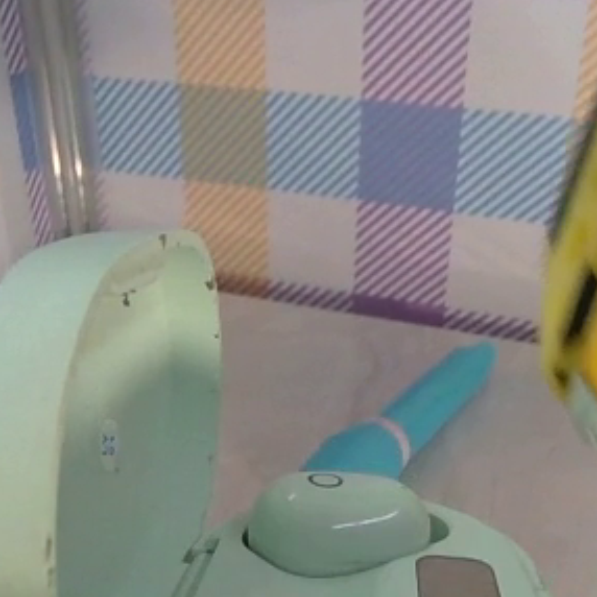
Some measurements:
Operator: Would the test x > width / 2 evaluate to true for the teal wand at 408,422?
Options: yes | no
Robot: yes
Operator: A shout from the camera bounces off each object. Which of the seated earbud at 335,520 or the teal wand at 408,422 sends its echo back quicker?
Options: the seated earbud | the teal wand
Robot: the seated earbud
